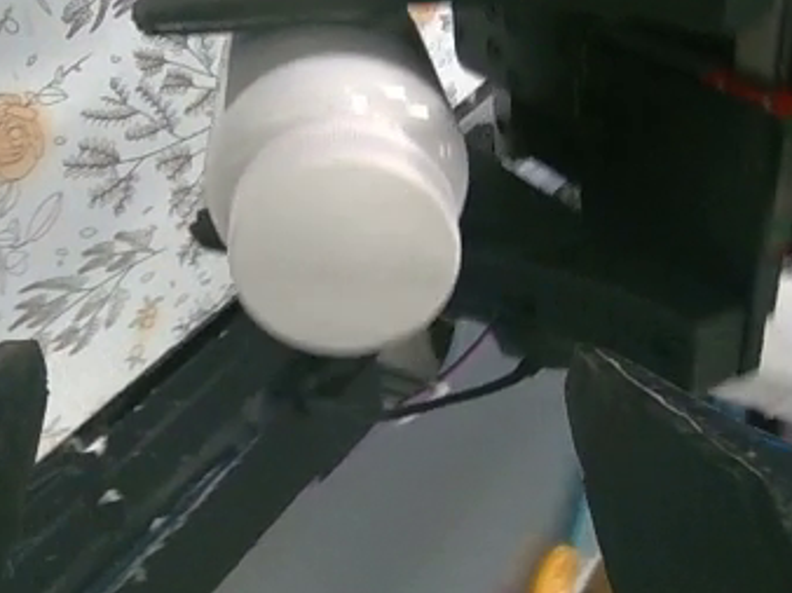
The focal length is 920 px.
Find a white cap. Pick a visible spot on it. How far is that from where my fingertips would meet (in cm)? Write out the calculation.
Where the fingertips would meet: pixel (305, 366), depth ≈ 14.9 cm
White cap: pixel (345, 247), depth ≈ 15.1 cm
Ahead = object depth − fingertip depth = 15.1 − 14.9 = 0.2 cm
Right of the fingertips ≈ 0.6 cm
Down from the fingertips ≈ -1.9 cm
Straight-line distance = √(ahead² + right² + down²) = √(0.2² + 0.6² + (-1.9)²) = 2.0 cm
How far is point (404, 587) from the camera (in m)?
0.60
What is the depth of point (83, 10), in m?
0.32
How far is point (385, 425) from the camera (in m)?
0.54
